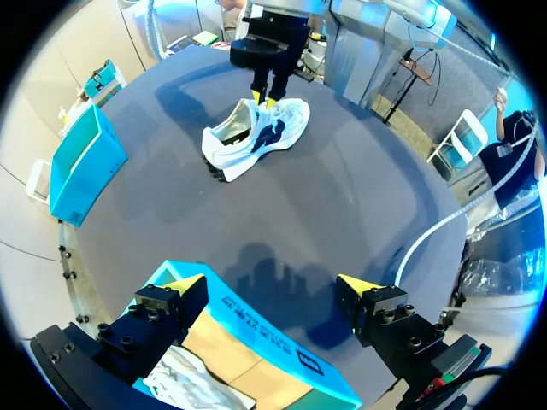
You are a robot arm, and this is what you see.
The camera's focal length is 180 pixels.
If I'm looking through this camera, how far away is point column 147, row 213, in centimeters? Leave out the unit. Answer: 35.6
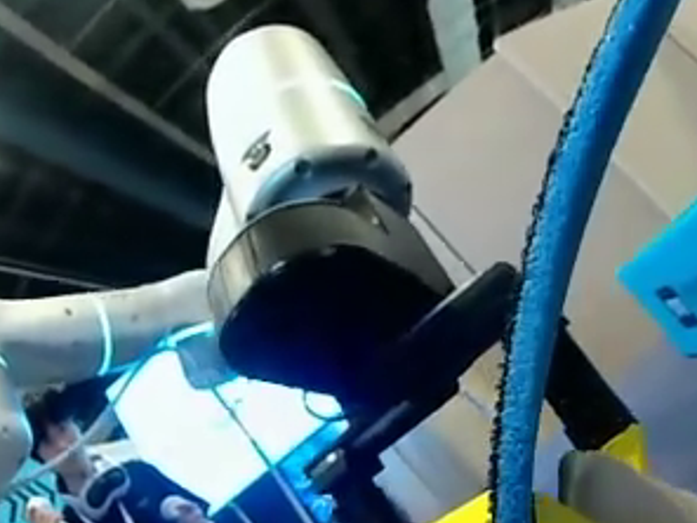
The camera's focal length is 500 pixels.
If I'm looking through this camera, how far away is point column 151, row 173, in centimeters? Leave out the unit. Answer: 491.4
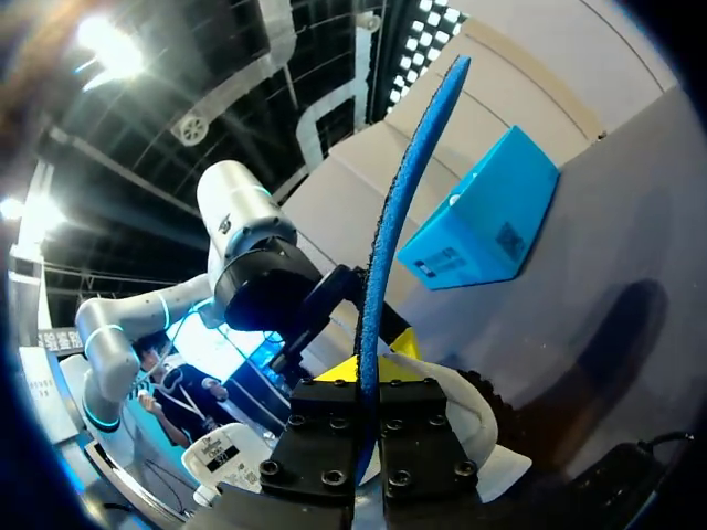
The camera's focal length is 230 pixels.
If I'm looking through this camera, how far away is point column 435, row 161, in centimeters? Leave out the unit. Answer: 203.1
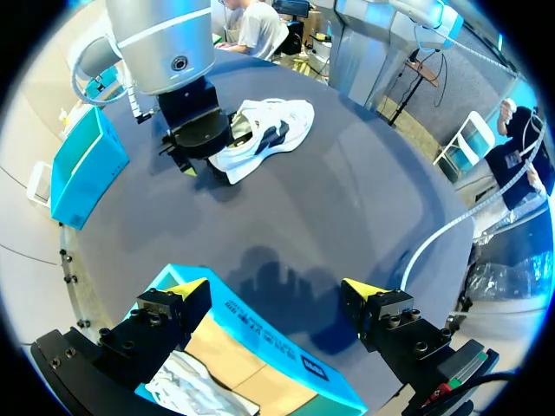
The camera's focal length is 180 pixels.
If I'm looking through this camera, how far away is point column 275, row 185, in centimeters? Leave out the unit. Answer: 38.4
